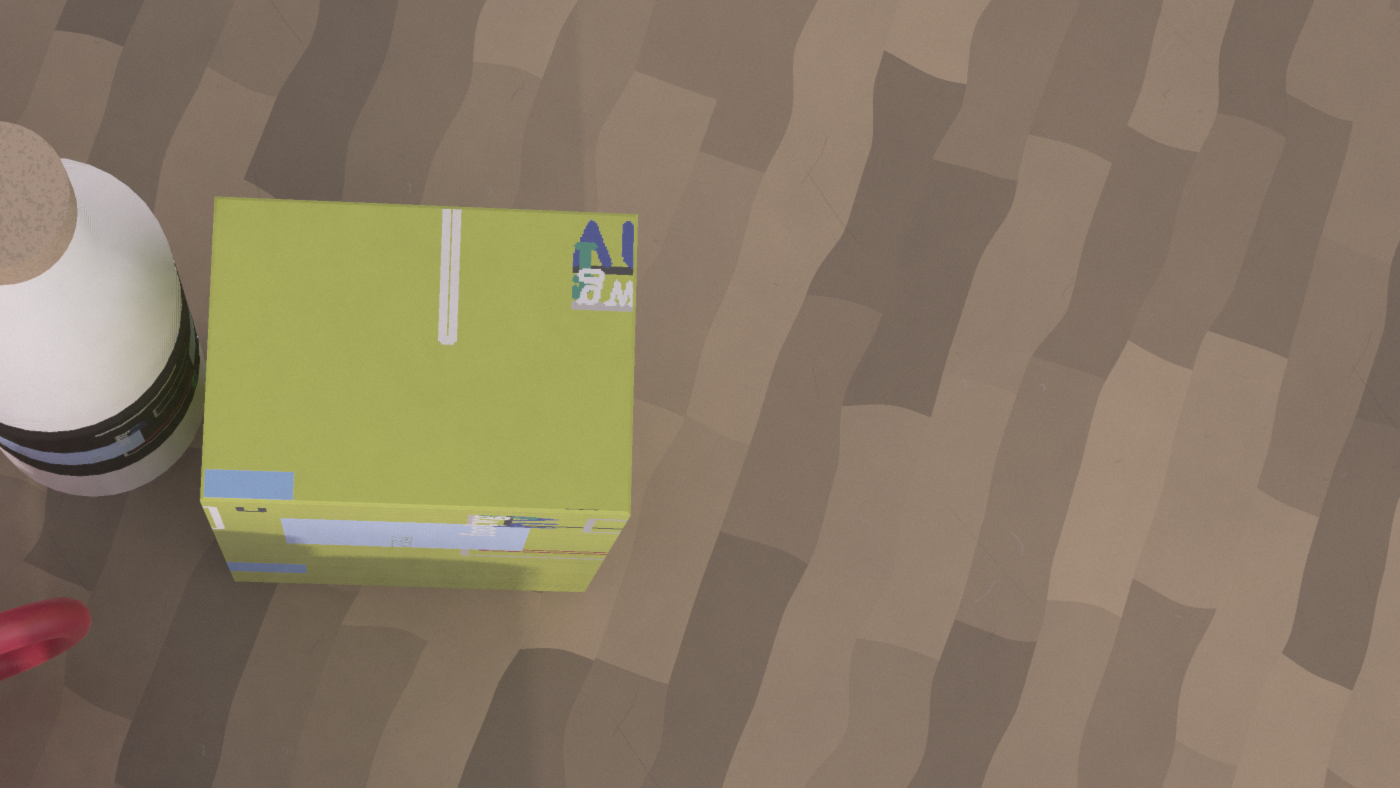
depth of the box at (x=418, y=393)
Answer:
approx. 27.8 inches
depth of pixel (x=29, y=455)
Answer:
approx. 31.4 inches
depth of pixel (x=66, y=695)
Answer:
approx. 33.6 inches
depth of pixel (x=421, y=534)
Answer:
approx. 29.5 inches
depth of pixel (x=321, y=525)
Answer:
approx. 29.0 inches
depth of pixel (x=450, y=190)
Answer:
approx. 34.8 inches
Pixel (x=397, y=510) is how far from the camera?
Answer:
approx. 27.8 inches
Please tell me the depth of pixel (x=1105, y=532) as seen from the camera.
Answer:
approx. 34.9 inches
